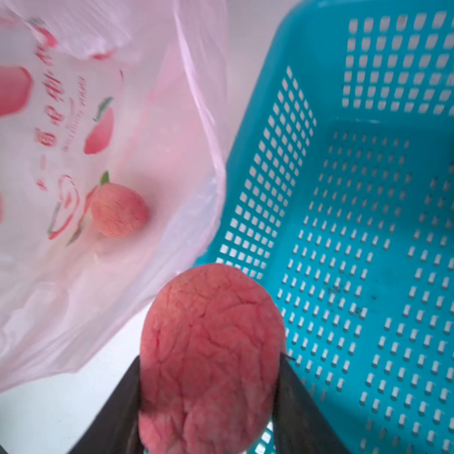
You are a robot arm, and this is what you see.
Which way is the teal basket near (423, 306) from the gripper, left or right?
Right
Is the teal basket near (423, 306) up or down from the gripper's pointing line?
Down
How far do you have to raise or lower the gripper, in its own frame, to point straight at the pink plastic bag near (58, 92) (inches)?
3.4 inches up
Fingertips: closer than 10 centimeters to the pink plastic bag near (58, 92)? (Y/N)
N
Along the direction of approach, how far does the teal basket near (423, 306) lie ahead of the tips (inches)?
About 3.8 inches
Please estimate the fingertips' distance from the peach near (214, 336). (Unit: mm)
About 28 millimeters
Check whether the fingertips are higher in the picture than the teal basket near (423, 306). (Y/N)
N
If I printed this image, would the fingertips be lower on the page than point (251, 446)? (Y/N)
N
